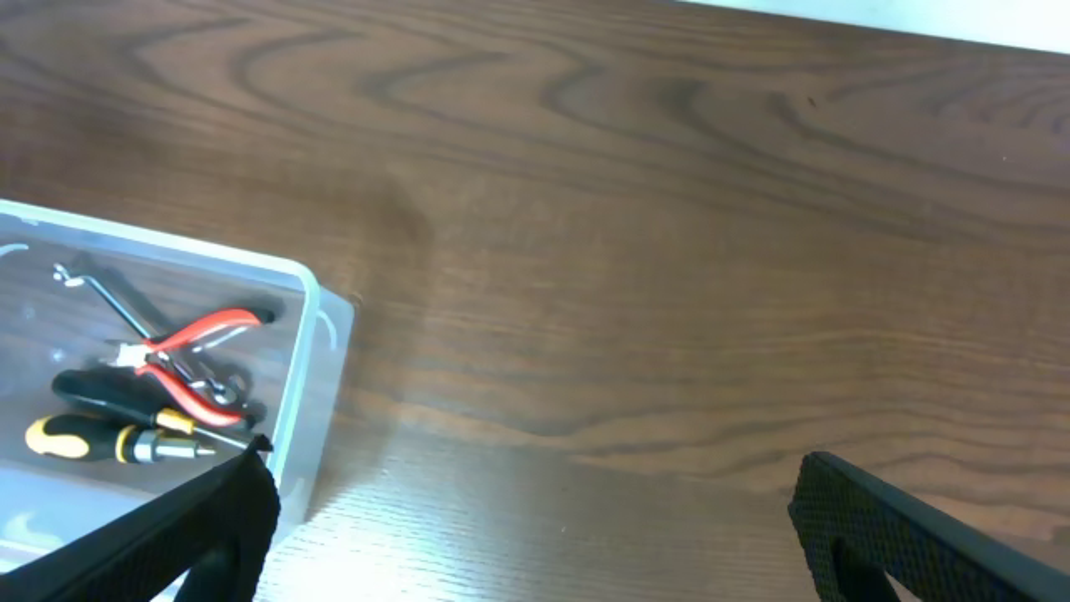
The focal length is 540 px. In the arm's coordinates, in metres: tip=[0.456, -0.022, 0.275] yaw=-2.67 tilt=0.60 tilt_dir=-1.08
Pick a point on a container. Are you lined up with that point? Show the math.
Container: pixel (305, 377)
Going straight down, the gripper lands at: (537, 419)
Error right in the picture ~ -0.128 m
Error up in the picture ~ 0.025 m
Picture right, in the arm's axes = (cos(yaw), sin(yaw)) = (cos(-2.67), sin(-2.67)) = (-0.891, -0.454)
Picture up, in the arm's axes = (-sin(yaw), cos(yaw)) = (0.454, -0.891)
Move = error right * picture right + error up * picture up = -0.128 * (-0.891, -0.454) + 0.025 * (0.454, -0.891) = (0.125, 0.036) m
Goal = tip + move = (0.456, -0.022) + (0.125, 0.036) = (0.581, 0.014) m
Distance to move = sqrt(0.125**2 + 0.036**2) = 0.130 m
Lined up (within 0.02 m)? 0.130 >= 0.02, so no
